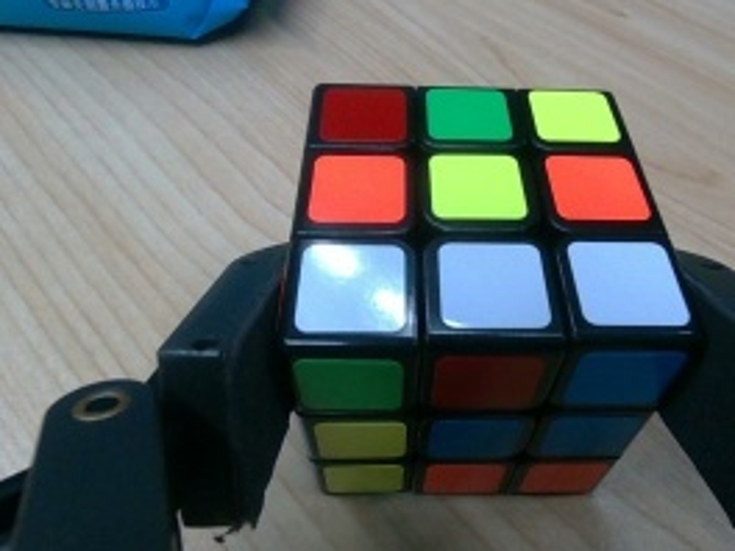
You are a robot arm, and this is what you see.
> Could you tell me how long the cube is in the real world?
7.4 centimetres
> Find which of the tabletop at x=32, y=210 and the cube lies farther from the camera.
the tabletop
> In the real world, how wide is the cube?
4.9 centimetres
